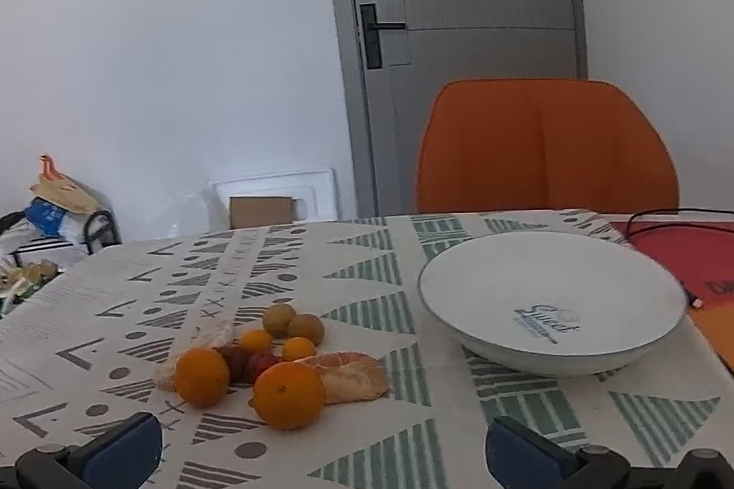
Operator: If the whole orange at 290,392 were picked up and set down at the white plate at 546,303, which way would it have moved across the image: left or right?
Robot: Right.
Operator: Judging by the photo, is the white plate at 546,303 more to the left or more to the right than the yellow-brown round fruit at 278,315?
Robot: Right.
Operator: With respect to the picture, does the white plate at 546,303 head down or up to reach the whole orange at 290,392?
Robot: Down.
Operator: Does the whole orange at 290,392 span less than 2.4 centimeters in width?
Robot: Nope.
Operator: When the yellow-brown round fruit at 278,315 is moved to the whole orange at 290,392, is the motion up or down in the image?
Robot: Down.
